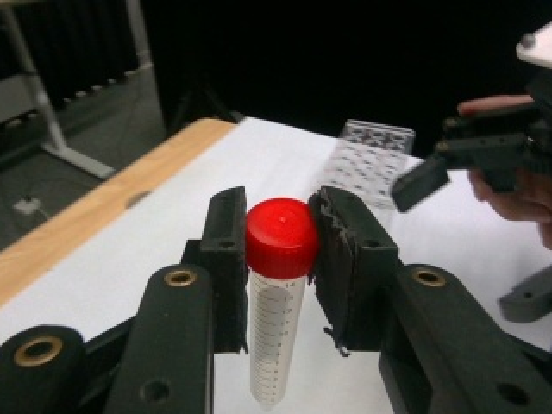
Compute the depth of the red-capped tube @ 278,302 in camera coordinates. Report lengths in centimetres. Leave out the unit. 10.0
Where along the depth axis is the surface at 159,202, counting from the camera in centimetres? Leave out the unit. 46.4
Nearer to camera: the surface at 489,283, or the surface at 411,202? surface at 411,202
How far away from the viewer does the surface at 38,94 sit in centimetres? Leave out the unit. 149.9
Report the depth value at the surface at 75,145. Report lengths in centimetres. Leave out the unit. 177.8
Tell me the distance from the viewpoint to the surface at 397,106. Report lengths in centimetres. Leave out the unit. 106.1
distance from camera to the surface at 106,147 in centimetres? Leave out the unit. 175.6
